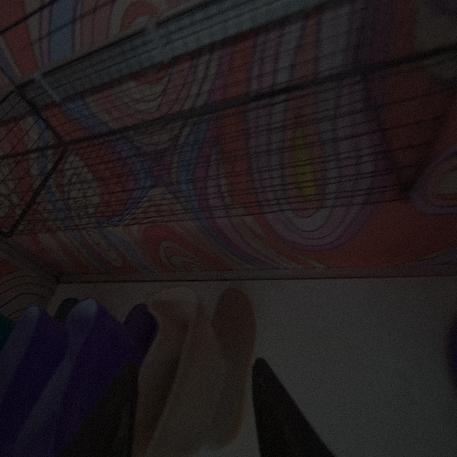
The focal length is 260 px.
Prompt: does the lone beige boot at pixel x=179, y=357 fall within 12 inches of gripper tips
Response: yes

